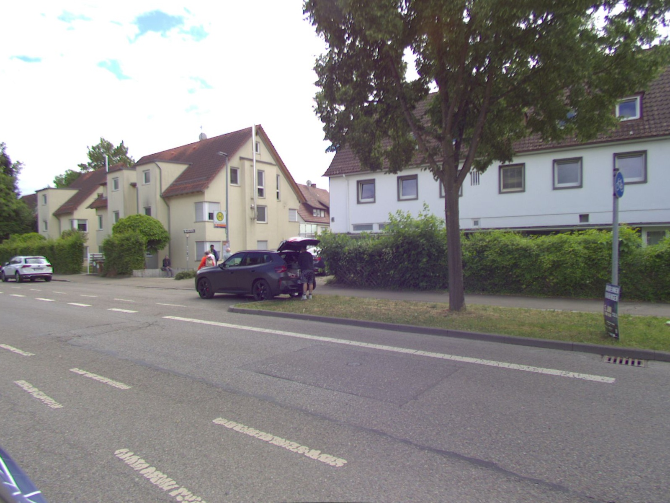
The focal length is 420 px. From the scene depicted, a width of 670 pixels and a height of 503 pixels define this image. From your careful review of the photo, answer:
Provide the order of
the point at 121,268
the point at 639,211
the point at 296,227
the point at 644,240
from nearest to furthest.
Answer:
the point at 644,240
the point at 639,211
the point at 121,268
the point at 296,227

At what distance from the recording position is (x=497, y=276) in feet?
42.5

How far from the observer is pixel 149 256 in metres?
28.9

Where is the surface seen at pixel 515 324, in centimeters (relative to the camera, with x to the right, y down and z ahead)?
(342, 135, 799)

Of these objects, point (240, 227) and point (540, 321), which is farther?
point (240, 227)

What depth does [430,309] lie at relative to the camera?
33.9 feet

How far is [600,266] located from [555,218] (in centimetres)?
1042

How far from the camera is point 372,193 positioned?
28.0 m

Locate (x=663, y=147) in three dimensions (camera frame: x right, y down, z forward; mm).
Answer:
(14444, -4458, 18561)

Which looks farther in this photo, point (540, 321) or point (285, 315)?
point (285, 315)

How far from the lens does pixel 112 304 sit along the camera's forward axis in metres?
13.9

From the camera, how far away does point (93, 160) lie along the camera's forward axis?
55.2 metres

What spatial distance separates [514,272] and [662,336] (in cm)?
594

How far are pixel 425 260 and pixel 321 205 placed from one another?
167 feet

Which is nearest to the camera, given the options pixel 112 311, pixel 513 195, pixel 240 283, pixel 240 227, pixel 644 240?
pixel 644 240

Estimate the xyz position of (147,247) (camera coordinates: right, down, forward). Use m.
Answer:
(-13.26, -0.31, 29.28)

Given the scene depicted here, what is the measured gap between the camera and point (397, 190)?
2479 centimetres

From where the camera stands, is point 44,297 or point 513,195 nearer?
point 44,297

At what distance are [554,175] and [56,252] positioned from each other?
35435 mm

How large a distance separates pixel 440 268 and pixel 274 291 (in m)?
5.56

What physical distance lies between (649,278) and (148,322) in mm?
12598

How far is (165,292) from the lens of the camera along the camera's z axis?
18.8 metres

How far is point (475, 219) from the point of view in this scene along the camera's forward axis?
22.6 m
